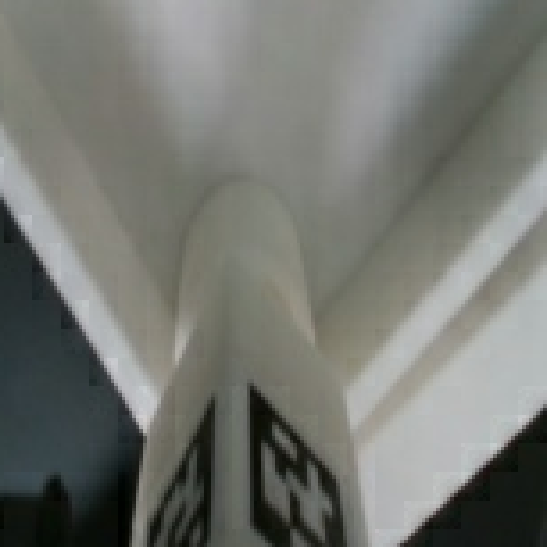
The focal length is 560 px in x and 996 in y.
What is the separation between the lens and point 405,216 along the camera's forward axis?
0.155 m

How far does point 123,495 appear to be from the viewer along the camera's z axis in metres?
0.173

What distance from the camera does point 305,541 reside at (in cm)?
8.7

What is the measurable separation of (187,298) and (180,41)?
36mm

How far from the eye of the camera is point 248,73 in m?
0.143

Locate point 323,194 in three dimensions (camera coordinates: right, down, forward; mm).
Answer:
(14, -12, 152)

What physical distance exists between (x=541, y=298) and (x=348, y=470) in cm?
5.9

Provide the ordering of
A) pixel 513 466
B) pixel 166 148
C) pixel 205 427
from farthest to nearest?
pixel 513 466 > pixel 166 148 > pixel 205 427

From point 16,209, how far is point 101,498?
0.071m

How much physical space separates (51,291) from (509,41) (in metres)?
0.128

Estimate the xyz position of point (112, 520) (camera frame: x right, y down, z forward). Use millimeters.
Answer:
(-49, 43, 175)

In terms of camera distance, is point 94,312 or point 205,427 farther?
point 94,312

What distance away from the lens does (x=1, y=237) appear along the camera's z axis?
0.151 meters

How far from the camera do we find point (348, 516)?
0.325 ft

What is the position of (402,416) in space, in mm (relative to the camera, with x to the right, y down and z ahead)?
(32, 20, 141)

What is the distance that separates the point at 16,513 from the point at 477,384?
0.105m

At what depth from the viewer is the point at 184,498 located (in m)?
0.093

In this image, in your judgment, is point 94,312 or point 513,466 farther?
point 513,466

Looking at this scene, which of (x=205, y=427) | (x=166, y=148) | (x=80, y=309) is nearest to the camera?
(x=205, y=427)

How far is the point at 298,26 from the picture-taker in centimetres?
14.1

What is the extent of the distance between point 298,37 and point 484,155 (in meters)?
0.050

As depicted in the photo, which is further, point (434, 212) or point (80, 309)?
point (434, 212)

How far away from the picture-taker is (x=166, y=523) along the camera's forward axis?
0.316 ft
